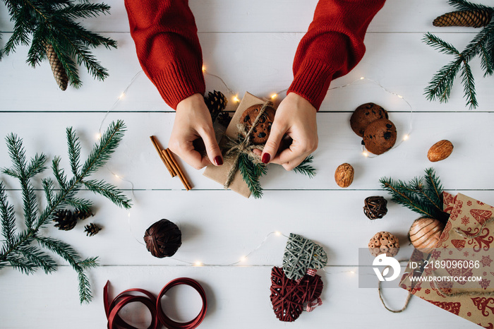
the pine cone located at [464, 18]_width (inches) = 1.0
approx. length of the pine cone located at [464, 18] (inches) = 3.8
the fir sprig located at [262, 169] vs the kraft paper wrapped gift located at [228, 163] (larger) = kraft paper wrapped gift
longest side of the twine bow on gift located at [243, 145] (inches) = 5.8
